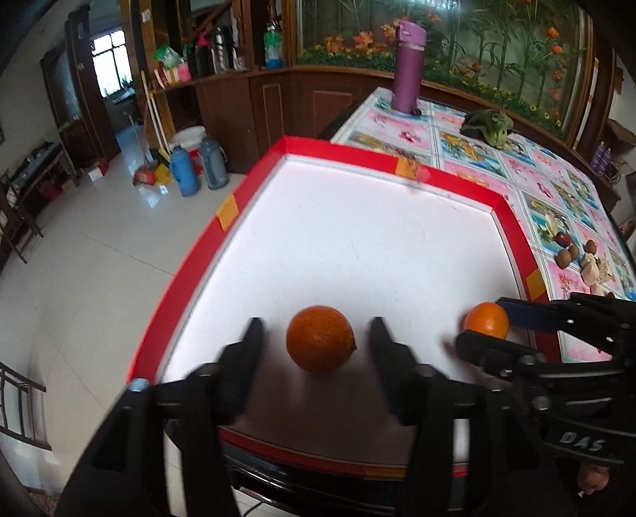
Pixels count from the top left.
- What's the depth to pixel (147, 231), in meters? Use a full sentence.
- Pixel (147, 231) is at a depth of 1.240 m.
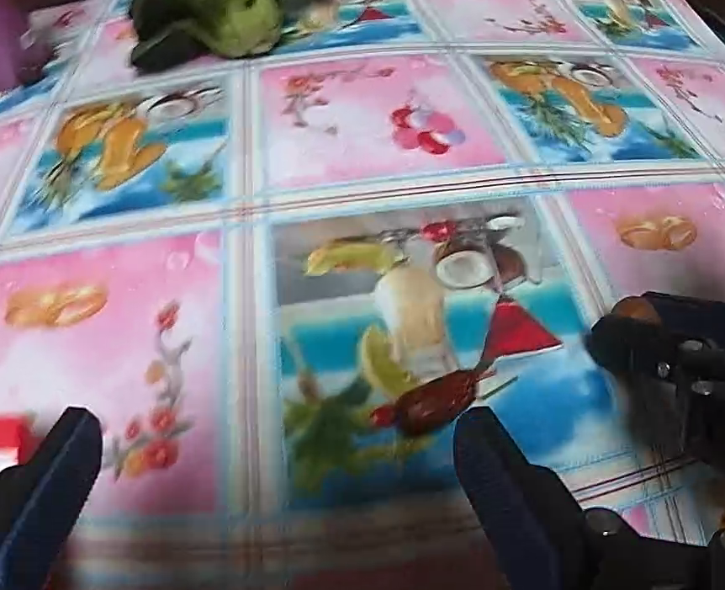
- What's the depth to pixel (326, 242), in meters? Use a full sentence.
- Pixel (326, 242) is at a depth of 0.215 m.
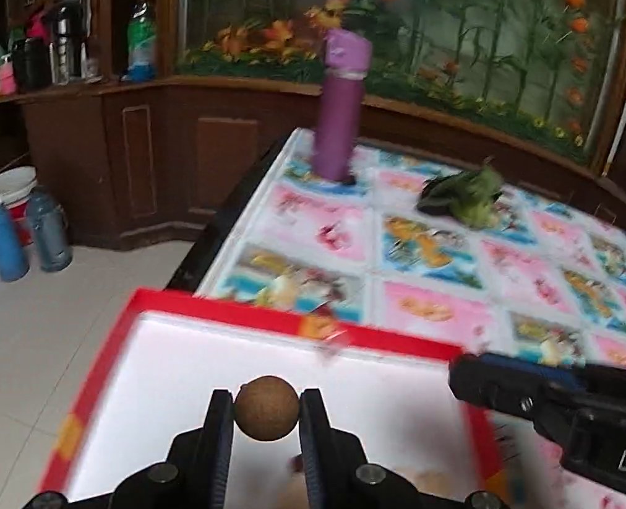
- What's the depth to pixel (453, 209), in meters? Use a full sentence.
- Pixel (453, 209) is at a depth of 0.504 m.
